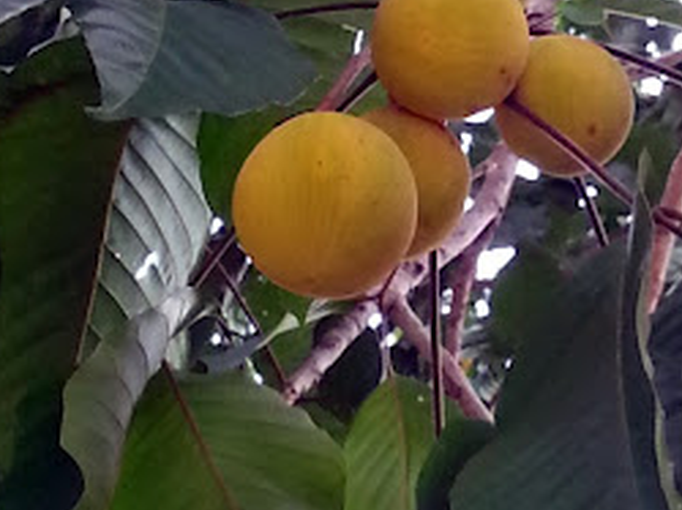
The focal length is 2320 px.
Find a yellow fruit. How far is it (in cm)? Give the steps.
Pixel: (325, 205)
Opposite edges: (301, 115), (353, 295)
Apparent span = √((353 − 301)² + (295 − 115)²) = 187 px
Real span ≈ 7.6 cm
Distance from the camera = focal length × real span ÷ apparent span = 2320 × 7.6 ÷ 187 = 94.3 cm
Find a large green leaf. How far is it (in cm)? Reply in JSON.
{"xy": [590, 497], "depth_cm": 85.8}
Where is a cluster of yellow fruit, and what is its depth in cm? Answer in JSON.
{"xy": [407, 143], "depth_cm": 101.8}
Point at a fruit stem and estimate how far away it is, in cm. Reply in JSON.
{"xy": [658, 214], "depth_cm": 100.6}
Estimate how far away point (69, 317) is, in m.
1.040
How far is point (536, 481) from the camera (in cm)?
87.8
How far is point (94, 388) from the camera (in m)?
0.931
